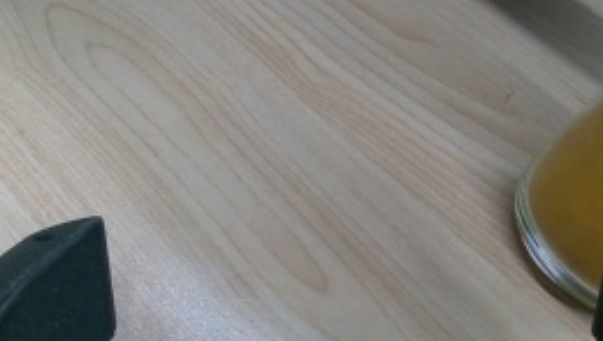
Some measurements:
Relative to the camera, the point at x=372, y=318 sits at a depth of 161 mm.
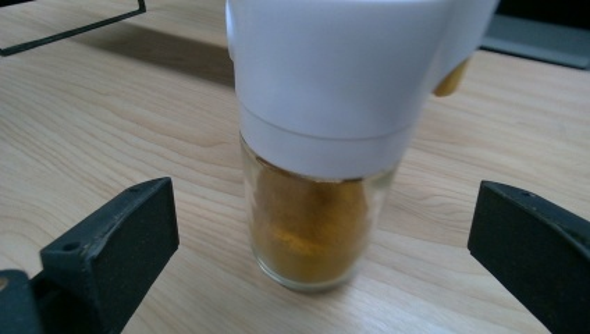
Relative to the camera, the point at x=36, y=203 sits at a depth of 205 mm.
